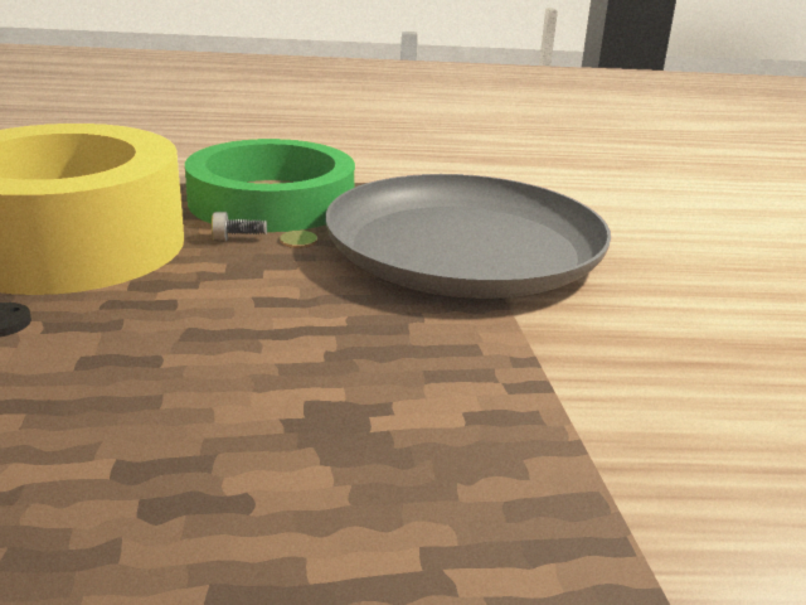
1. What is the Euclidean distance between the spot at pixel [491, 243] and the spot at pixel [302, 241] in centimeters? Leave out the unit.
10.2
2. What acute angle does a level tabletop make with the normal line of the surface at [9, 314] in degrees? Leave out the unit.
87
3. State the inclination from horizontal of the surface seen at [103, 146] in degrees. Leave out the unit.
90
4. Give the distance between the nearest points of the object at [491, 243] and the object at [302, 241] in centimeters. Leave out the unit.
1.2
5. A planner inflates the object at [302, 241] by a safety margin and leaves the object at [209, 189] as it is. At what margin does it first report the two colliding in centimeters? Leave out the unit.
0.4
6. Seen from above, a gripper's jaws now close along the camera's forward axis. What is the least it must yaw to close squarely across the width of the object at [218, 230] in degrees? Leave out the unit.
4
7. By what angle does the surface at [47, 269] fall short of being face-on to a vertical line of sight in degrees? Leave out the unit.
90
